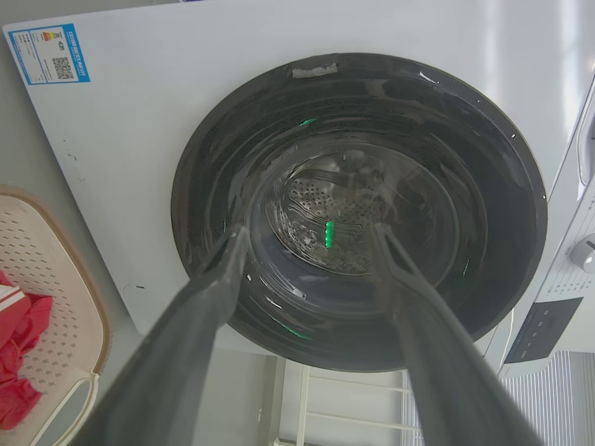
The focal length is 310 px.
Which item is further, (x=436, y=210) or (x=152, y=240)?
(x=152, y=240)

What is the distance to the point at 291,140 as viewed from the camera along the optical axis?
14.55 inches

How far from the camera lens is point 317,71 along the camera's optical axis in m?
0.316

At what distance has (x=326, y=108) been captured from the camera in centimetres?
33.2

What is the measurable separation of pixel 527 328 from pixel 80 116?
0.799m

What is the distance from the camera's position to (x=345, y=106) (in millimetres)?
328

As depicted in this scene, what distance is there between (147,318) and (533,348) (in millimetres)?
757

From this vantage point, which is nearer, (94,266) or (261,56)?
(261,56)

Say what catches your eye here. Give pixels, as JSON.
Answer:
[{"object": "round door glass", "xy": [352, 228]}]

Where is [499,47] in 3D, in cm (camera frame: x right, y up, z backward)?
(20.9, 18.3, -29.2)

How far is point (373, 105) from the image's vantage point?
32.1cm

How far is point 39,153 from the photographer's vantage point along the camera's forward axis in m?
0.482

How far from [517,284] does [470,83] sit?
0.890ft

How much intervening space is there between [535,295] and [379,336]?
259 millimetres

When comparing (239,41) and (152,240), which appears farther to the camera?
(152,240)

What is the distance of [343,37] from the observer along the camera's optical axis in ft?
1.045

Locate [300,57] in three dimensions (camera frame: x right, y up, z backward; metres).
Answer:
(0.004, 0.188, -0.337)

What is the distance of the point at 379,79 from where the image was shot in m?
0.307
